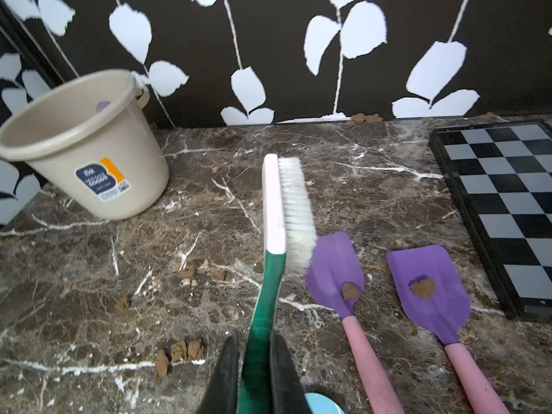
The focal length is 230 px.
Give me the depth of the spot at pixel (41, 387). Reply in plain English.
Approximately 10.2 inches.
Tell me if the spot at pixel (348, 323) is nearer to the camera than 20 inches. True or false?
true
Compute the depth of the brush at pixel (274, 200) in camera coordinates. Reply in plain English.
Depth: 5.5 inches.
